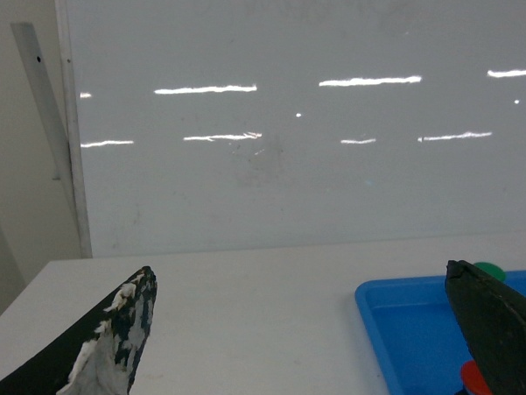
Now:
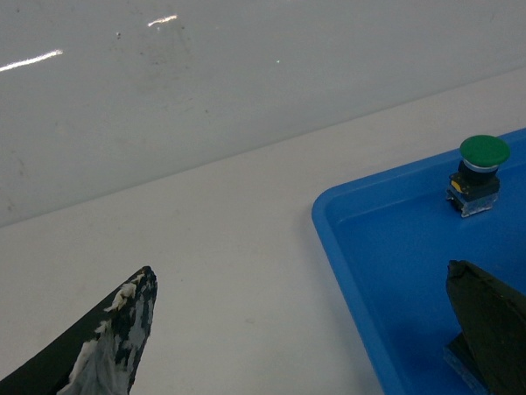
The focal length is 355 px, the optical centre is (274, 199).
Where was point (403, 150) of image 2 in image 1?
[428, 268]
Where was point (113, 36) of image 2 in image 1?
[234, 145]
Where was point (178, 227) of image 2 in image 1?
[245, 287]
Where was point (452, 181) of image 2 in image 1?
hidden
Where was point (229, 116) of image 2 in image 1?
[297, 216]
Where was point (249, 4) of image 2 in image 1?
[330, 145]
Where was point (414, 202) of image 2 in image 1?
[433, 306]
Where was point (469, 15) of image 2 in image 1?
[486, 184]
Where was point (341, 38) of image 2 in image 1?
[390, 180]
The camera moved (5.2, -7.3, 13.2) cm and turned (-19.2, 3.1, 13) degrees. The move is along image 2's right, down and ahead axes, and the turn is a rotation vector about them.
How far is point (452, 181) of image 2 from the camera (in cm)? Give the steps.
In image 1: hidden, so can't triangulate
Estimated depth ≈ 33.4 cm
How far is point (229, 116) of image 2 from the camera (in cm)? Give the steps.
In image 1: (297, 216)
Lens distortion: small
With the camera's turn undone = (297, 216) rotated by (19.2, -3.1, -13) degrees = (268, 92)
Parallax in x = 268 - 229 = 39 px
Pixels from centre = 268 - 274 = -6 px
Depth = (focal length × move right - pixels from centre × move ahead) / parallax = (355 × 5.2 - (-6) × 13.2) / 39 = (1846 - (-79.2)) / 39 = 1925.2 / 39 = 49.4 cm
